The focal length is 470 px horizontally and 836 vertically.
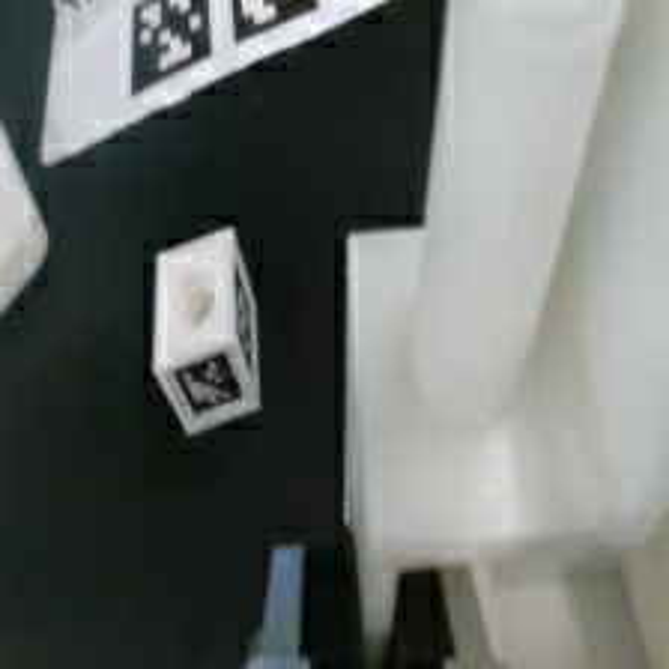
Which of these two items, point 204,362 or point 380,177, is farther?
point 380,177

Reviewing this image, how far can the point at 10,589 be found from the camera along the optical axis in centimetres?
18.6

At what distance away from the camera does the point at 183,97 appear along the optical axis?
25.6cm

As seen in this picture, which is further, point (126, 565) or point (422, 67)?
point (422, 67)

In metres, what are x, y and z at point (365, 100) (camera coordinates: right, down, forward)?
(0.013, -0.064, 0.235)

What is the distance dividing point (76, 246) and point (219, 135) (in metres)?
0.077

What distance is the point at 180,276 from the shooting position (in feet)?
0.593

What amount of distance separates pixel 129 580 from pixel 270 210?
0.349ft

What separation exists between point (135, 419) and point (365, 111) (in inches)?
5.21

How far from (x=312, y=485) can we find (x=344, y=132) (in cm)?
10.2

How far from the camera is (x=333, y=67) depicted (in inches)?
9.68

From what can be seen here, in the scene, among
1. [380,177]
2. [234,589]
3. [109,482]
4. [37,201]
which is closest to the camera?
[234,589]

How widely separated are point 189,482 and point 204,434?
0.012 meters

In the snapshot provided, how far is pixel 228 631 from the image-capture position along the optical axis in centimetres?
16.7

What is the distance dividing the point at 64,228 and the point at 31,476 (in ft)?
0.250

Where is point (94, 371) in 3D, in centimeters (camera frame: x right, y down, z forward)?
(-10.9, 1.1, 21.1)

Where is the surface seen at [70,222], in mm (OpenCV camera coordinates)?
(-137, -31, 241)

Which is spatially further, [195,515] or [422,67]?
[422,67]

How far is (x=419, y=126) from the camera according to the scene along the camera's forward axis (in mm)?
224

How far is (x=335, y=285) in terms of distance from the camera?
8.02 inches

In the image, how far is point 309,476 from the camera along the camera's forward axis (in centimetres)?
17.9

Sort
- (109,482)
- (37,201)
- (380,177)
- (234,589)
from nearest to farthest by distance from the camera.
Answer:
(234,589) → (109,482) → (380,177) → (37,201)

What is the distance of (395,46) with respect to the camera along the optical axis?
24.3 cm
